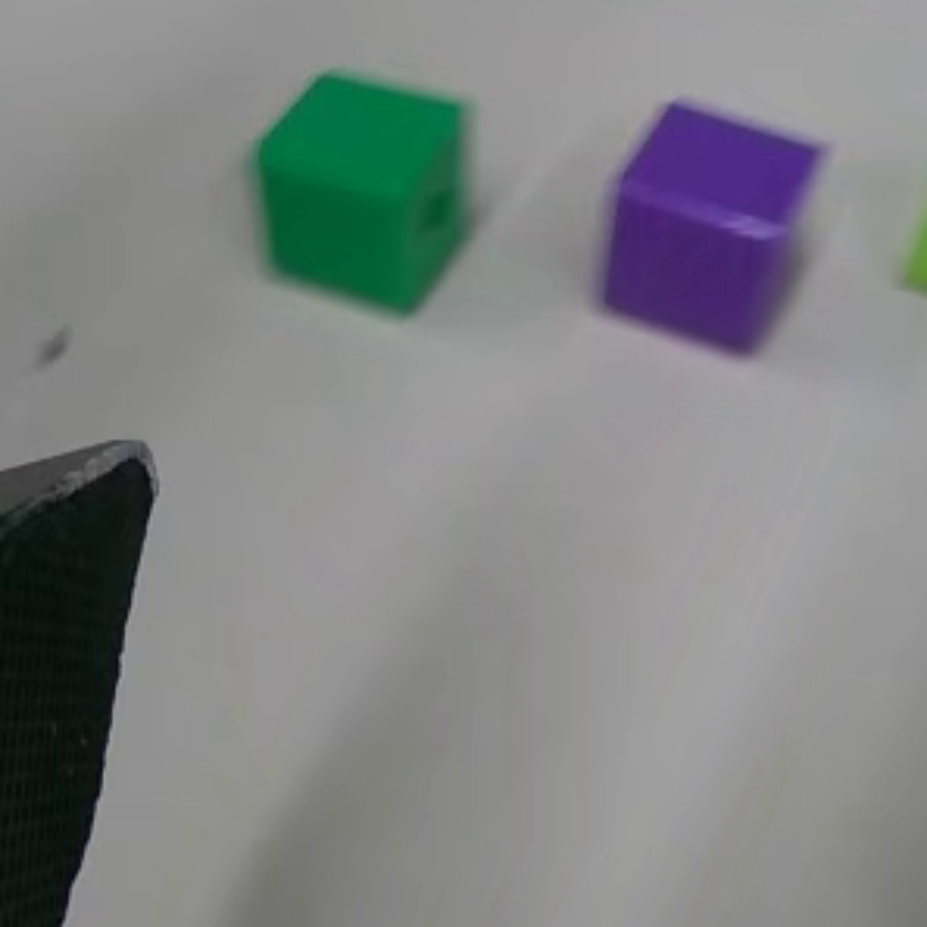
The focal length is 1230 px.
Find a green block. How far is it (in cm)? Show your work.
Pixel: (360, 173)
Endpoints: (336, 288), (387, 85)
Size in the image = √((387 − 336)² + (288 − 85)²) = 209 px
Physical size ≈ 3.9 cm
Depth = focal length × physical size ÷ size in the image = 1230 × 3.9 ÷ 209 = 23.0 cm
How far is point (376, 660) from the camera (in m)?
0.175
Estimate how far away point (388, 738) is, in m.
0.165
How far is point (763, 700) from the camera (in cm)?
16.6
